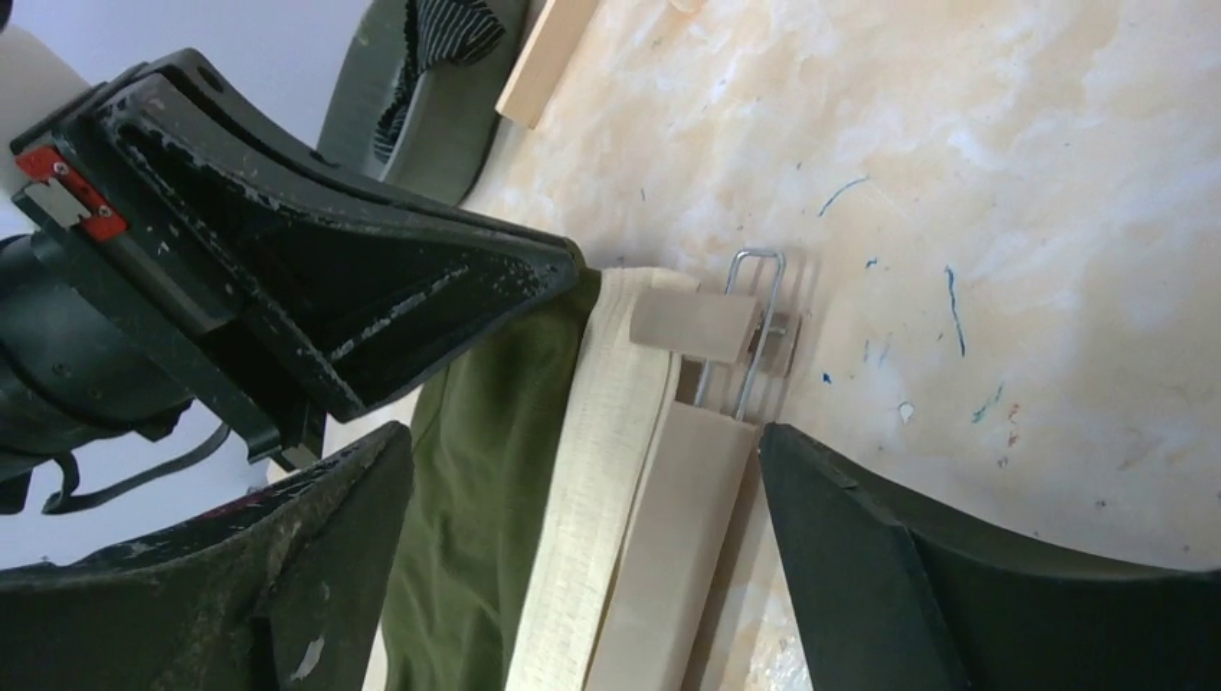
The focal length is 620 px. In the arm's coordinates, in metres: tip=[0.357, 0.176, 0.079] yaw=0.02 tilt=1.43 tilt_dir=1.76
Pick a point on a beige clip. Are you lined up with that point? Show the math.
Beige clip: pixel (706, 445)
Going straight down, the gripper lands at: (766, 485)
Offset right in the picture ≈ -0.012 m
Offset up in the picture ≈ 0.013 m
Picture right, in the arm's axes = (cos(yaw), sin(yaw)) = (cos(0.02), sin(0.02)) = (1.000, 0.020)
Picture up, in the arm's axes = (-sin(yaw), cos(yaw)) = (-0.020, 1.000)
Move = offset right × picture right + offset up × picture up = -0.012 × (1.000, 0.020) + 0.013 × (-0.020, 1.000) = (-0.012, 0.013) m
Goal = tip + move = (0.357, 0.176) + (-0.012, 0.013) = (0.345, 0.189) m
Length of the move = √((-0.012)² + 0.013²) = 0.018 m
Lined up (within 0.02 m)? 0.018 < 0.02, so yes
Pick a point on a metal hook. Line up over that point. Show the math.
Metal hook: pixel (752, 251)
Going straight down, the gripper lands at: (766, 485)
Offset right in the picture ≈ 0.010 m (measured in the arm's xy plane; from this camera angle, the point appears left of the landing spot)
Offset up in the picture ≈ 0.080 m
Picture right, in the arm's axes = (cos(yaw), sin(yaw)) = (cos(0.02), sin(0.02)) = (1.000, 0.020)
Picture up, in the arm's axes = (-sin(yaw), cos(yaw)) = (-0.020, 1.000)
Move = offset right × picture right + offset up × picture up = 0.010 × (1.000, 0.020) + 0.080 × (-0.020, 1.000) = (0.008, 0.080) m
Goal = tip + move = (0.357, 0.176) + (0.008, 0.080) = (0.365, 0.256) m
Length of the move = √(0.008² + 0.080²) = 0.080 m
Already lined up (within 0.02 m)? 0.080 ≥ 0.02, so no
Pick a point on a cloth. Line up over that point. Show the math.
Cloth: pixel (451, 28)
Going straight down, the gripper lands at: (766, 485)
Offset right in the picture ≈ -0.131 m
Offset up in the picture ≈ 0.292 m
Picture right, in the arm's axes = (cos(yaw), sin(yaw)) = (cos(0.02), sin(0.02)) = (1.000, 0.020)
Picture up, in the arm's axes = (-sin(yaw), cos(yaw)) = (-0.020, 1.000)
Move = offset right × picture right + offset up × picture up = -0.131 × (1.000, 0.020) + 0.292 × (-0.020, 1.000) = (-0.137, 0.289) m
Goal = tip + move = (0.357, 0.176) + (-0.137, 0.289) = (0.220, 0.465) m
Length of the move = √((-0.137)² + 0.289²) = 0.320 m
Already lined up (within 0.02 m)? 0.320 ≥ 0.02, so no
